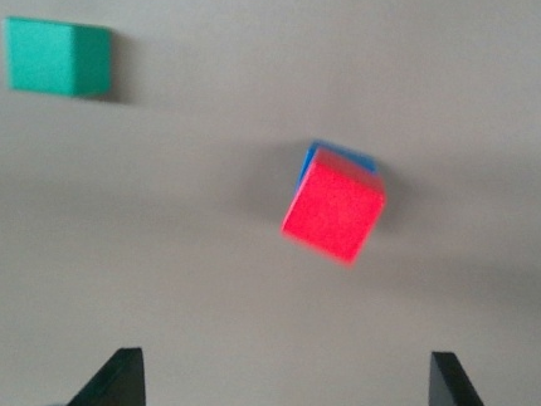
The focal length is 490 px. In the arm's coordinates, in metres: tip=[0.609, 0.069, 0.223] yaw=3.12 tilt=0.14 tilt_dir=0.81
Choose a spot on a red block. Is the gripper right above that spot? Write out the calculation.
Red block: pixel (334, 208)
Where the gripper would land: (327, 230)
Gap right in the picture ≈ 0.005 m
Gap up in the picture ≈ 0.015 m
Picture right, in the arm's axes = (cos(yaw), sin(yaw)) = (cos(3.12), sin(3.12)) = (-1.000, 0.022)
Picture up, in the arm's axes = (-sin(yaw), cos(yaw)) = (-0.022, -1.000)
Move = gap right × picture right + gap up × picture up = 0.005 × (-1.000, 0.022) + 0.015 × (-0.022, -1.000) = (-0.005, -0.015) m
Goal = tip + move = (0.609, 0.069) + (-0.005, -0.015) = (0.604, 0.054) m
Distance to move = √((-0.005)² + (-0.015)²) = 0.016 m
Lined up (within 0.02 m)? 0.016 < 0.02, so yes
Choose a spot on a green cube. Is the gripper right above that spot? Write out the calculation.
Green cube: pixel (58, 57)
Where the gripper would land: (327, 230)
Gap right in the picture ≈ -0.179 m
Gap up in the picture ≈ 0.111 m
Picture right, in the arm's axes = (cos(yaw), sin(yaw)) = (cos(3.12), sin(3.12)) = (-1.000, 0.022)
Picture up, in the arm's axes = (-sin(yaw), cos(yaw)) = (-0.022, -1.000)
Move = gap right × picture right + gap up × picture up = -0.179 × (-1.000, 0.022) + 0.111 × (-0.022, -1.000) = (0.177, -0.115) m
Goal = tip + move = (0.609, 0.069) + (0.177, -0.115) = (0.786, -0.046) m
Distance to move = √(0.177² + (-0.115)²) = 0.211 m
Lined up (within 0.02 m)? 0.211 ≥ 0.02, so no
